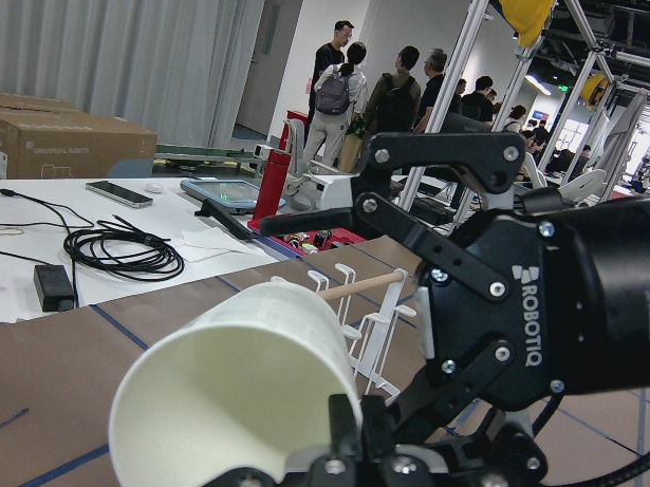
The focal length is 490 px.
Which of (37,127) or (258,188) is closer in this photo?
(258,188)

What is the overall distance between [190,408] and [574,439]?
74.4cm

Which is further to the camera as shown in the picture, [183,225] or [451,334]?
[183,225]

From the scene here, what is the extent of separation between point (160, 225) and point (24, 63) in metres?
2.739

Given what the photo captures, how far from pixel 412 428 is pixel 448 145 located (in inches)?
4.32

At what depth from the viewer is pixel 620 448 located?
76.2 cm

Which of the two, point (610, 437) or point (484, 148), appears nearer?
point (484, 148)

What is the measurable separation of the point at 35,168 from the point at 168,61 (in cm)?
176.9

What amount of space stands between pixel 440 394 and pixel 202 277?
90.3 cm

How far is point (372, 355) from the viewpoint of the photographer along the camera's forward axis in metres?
0.711

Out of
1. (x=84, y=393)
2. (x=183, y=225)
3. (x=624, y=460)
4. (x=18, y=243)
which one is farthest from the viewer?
(x=183, y=225)

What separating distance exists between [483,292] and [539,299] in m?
0.022

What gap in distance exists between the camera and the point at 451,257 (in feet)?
0.594

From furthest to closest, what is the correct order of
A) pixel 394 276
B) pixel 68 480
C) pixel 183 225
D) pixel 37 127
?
pixel 37 127 → pixel 183 225 → pixel 394 276 → pixel 68 480

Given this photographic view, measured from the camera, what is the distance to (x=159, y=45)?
12.750ft

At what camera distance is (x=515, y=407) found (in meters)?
0.191

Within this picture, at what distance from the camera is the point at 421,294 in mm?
188

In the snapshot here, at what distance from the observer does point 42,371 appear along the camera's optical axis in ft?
1.797

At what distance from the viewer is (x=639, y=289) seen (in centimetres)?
16.4

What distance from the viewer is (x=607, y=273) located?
166mm

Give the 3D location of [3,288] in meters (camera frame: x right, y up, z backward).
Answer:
(-0.519, -0.074, -0.790)

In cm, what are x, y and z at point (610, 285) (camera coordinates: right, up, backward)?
(9.6, -1.4, -16.5)

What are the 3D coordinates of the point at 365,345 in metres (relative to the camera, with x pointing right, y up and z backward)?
(0.059, -0.151, -0.718)
